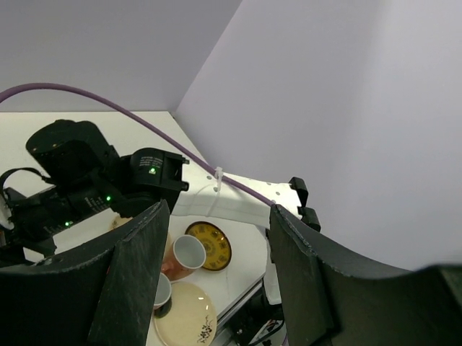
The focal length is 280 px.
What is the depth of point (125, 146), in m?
0.86
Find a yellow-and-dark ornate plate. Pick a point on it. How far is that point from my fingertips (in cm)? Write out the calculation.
Where the fingertips would meet: pixel (218, 208), depth ~ 14.9 cm
Yellow-and-dark ornate plate: pixel (217, 245), depth ~ 81.8 cm
Ahead = object depth - fingertip depth = 81.8 - 14.9 = 66.9 cm
Right of the fingertips ~ -3.0 cm
Down from the fingertips ~ 18.7 cm
Total distance = sqrt(ahead**2 + right**2 + down**2) = sqrt(66.9**2 + (-3.0)**2 + 18.7**2) = 69.5 cm
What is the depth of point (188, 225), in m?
0.81
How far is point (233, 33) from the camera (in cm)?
94.8
